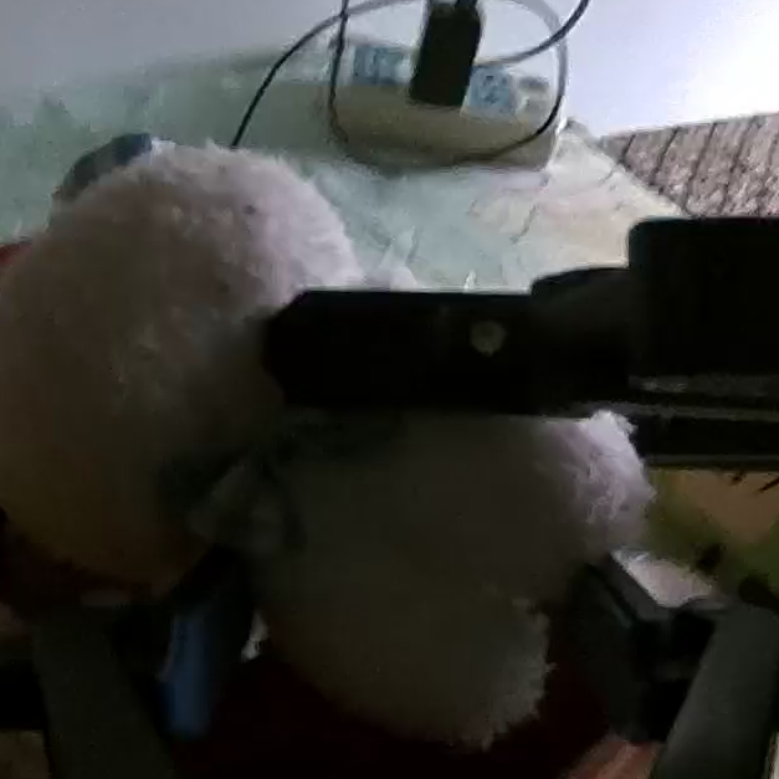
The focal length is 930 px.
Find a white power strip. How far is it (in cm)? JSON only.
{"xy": [511, 101], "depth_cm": 61.1}
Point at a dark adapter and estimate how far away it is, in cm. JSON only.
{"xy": [449, 45], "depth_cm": 55.3}
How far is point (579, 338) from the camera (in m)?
0.12
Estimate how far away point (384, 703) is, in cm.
12.7
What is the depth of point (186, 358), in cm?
12.8
